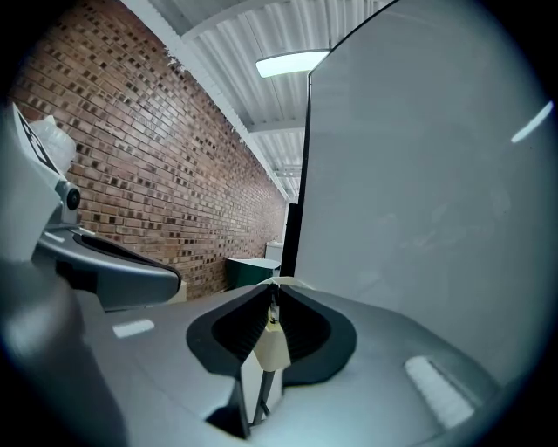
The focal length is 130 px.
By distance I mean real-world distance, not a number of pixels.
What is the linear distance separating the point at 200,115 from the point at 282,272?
1.689 m

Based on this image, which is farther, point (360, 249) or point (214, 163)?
point (214, 163)

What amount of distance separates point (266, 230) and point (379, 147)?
3.272 m

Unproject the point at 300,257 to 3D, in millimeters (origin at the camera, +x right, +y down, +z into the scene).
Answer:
(45, 78, 268)

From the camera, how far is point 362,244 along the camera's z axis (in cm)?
15.9

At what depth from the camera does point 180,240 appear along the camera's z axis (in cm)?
109.7

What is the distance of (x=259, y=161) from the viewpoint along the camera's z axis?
8.459 ft

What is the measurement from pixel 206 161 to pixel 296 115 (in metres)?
1.654

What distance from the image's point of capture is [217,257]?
164.8 cm

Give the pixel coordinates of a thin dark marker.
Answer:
(274, 308)

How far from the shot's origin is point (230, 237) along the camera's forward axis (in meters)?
1.912

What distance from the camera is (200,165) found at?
1.225 m

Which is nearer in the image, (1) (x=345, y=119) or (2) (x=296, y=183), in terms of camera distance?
(1) (x=345, y=119)

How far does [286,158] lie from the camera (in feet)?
10.446

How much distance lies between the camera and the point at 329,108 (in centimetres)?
25.4

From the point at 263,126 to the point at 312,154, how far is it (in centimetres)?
236.4

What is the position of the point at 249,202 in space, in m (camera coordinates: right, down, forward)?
(-0.538, -0.349, 2.386)

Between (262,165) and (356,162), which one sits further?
(262,165)
